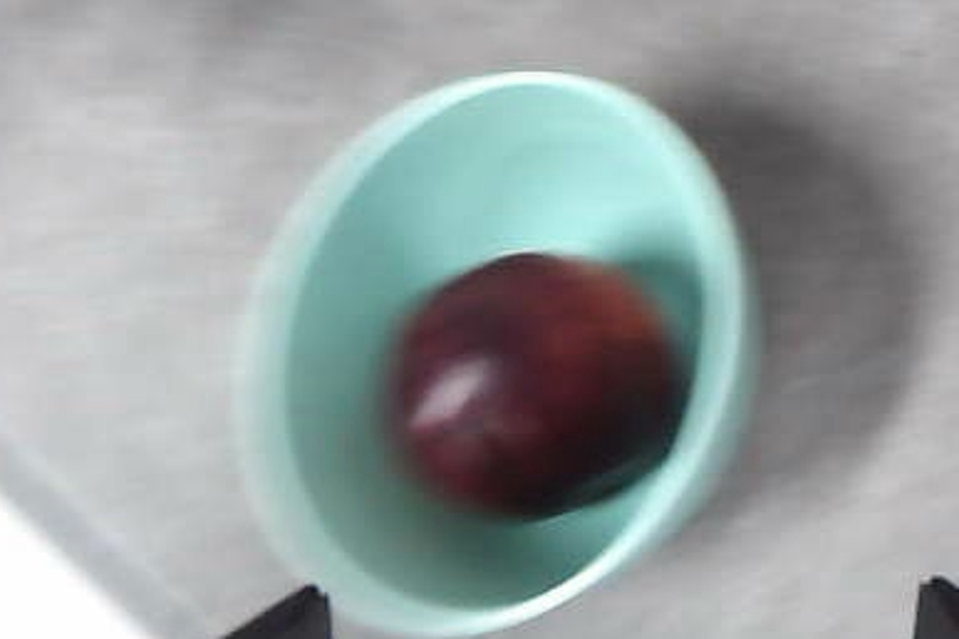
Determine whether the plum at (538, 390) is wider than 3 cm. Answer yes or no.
yes
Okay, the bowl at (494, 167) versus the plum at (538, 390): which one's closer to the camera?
The plum.
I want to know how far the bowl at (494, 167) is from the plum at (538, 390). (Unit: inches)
Close to 2.9 in.
